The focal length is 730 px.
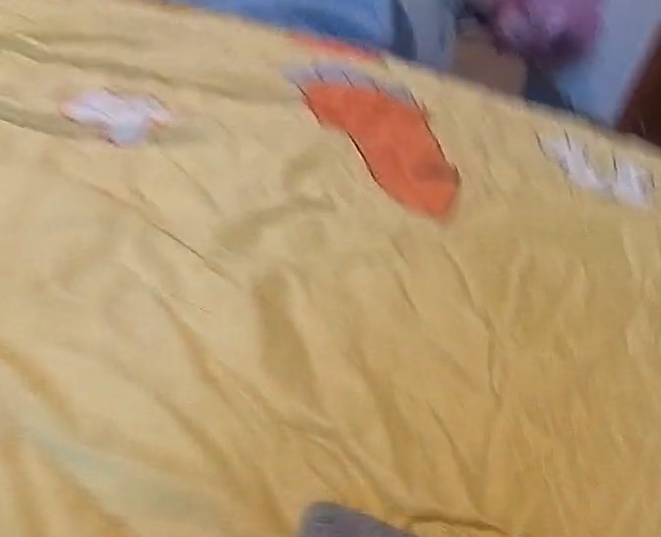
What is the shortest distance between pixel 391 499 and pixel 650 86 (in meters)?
2.273

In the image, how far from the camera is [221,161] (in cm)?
36.5

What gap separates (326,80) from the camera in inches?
19.46

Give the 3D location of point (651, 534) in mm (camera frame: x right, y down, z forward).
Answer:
(123, 97, 245)

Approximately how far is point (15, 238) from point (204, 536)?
0.493 ft

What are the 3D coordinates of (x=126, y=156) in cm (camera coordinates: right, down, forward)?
(-9.8, -5.7, 34.4)

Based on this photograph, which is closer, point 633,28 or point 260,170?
point 260,170

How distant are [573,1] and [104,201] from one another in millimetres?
1815

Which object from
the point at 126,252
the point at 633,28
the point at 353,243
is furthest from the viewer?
the point at 633,28

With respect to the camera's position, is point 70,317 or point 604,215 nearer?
point 70,317

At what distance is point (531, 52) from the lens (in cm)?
189.0

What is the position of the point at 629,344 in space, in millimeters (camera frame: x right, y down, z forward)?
(150, 34, 344)

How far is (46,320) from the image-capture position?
0.245 metres

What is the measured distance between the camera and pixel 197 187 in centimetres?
33.8

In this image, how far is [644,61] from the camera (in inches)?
84.53

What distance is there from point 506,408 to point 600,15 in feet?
6.340

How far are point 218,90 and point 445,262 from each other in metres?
0.183

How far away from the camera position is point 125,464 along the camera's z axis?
0.682 feet

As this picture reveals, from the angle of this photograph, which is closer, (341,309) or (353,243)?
(341,309)

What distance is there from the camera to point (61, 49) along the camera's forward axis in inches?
17.19

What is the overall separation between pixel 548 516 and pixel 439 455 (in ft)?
0.147

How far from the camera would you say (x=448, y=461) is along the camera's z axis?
247 mm

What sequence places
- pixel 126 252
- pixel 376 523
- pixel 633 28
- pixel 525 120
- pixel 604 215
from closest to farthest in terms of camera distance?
pixel 376 523 < pixel 126 252 < pixel 604 215 < pixel 525 120 < pixel 633 28
